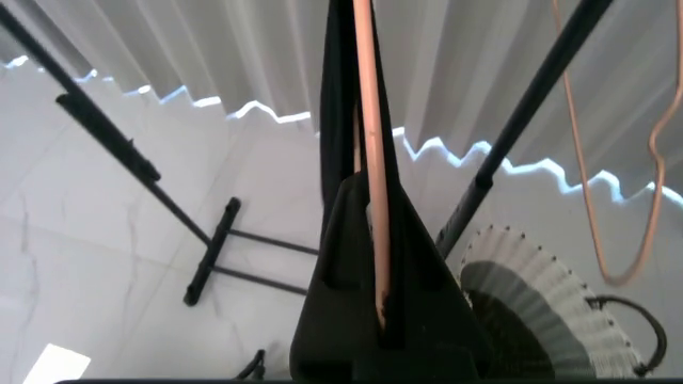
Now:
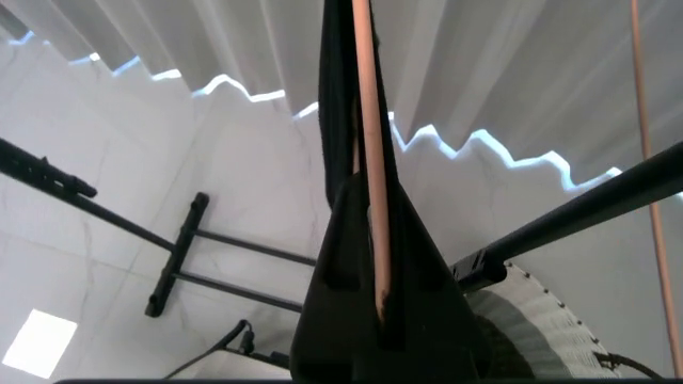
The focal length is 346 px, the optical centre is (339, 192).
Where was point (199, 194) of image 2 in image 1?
[232, 199]
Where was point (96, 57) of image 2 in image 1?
[148, 88]
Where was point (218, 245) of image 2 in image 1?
[248, 243]
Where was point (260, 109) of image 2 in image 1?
[286, 129]
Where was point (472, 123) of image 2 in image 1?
[471, 132]
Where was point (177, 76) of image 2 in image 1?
[216, 102]
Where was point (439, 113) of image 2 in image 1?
[442, 125]
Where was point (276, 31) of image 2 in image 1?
[305, 58]
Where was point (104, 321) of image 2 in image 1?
[145, 309]
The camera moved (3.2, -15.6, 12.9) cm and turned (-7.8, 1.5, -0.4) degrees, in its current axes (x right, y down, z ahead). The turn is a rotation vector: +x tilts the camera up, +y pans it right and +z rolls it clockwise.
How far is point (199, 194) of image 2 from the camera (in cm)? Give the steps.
Match in image 1: (232, 199)
Lens distortion: small
With the camera's turn undone = (232, 199) rotated by (7.8, -1.5, 0.4) degrees = (221, 151)
Parallax in y = 151 - 194 = -43 px
Pixels from centre = 151 - 192 = -41 px
Depth = (focal length · move down - pixels from centre · move ahead) / parallax = (346 · (-15.6) - (-41) · 12.9) / (-43) = (-5397.6 - (-528.9)) / (-43) = -4868.7 / (-43) = 113.2 cm
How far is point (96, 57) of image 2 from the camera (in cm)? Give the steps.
Match in image 1: (148, 88)
Lens distortion: small
With the camera's turn undone = (148, 88) rotated by (7.8, -1.5, 0.4) degrees = (126, 30)
Parallax in x = 126 - 96 = 30 px
Pixels from centre = 126 - 339 = -213 px
Depth = (focal length · move right - pixels from centre · move ahead) / parallax = (346 · 3.2 - (-213) · 12.9) / 30 = (1107.2 - (-2747.7)) / 30 = 3854.9 / 30 = 128.5 cm
